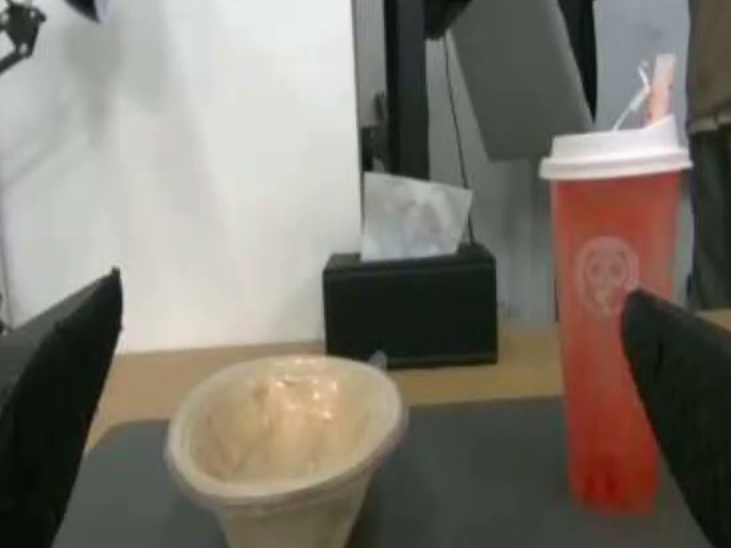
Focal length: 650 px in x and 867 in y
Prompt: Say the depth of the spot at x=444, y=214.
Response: Approx. 77 cm

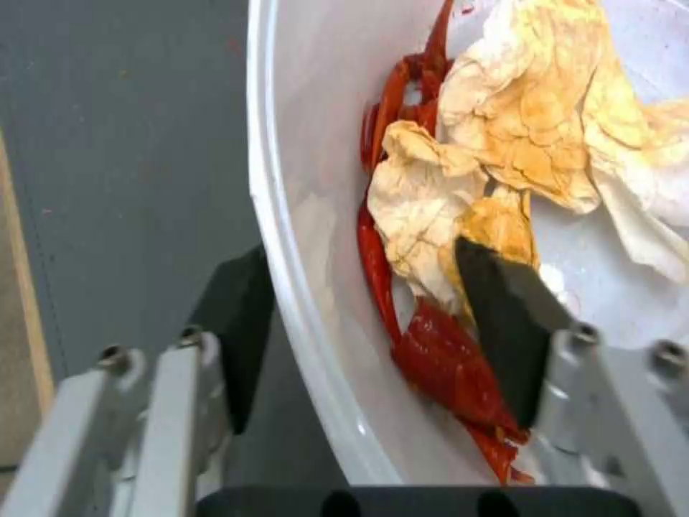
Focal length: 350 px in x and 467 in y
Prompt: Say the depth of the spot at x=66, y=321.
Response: Approx. 13 cm

